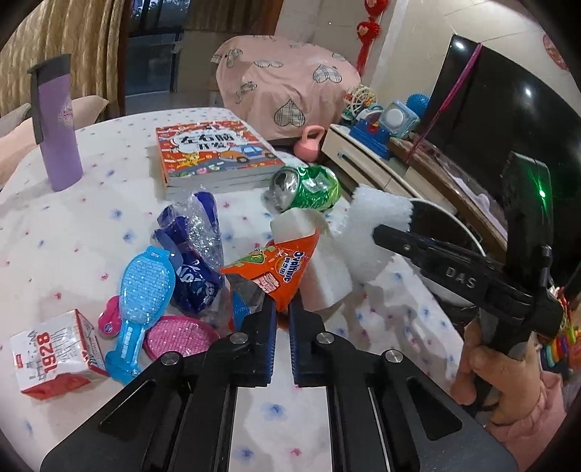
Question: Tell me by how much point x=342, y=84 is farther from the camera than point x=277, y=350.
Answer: 1.005 m

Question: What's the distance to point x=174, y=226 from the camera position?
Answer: 0.163 m

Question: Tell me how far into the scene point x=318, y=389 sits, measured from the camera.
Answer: 0.137 m

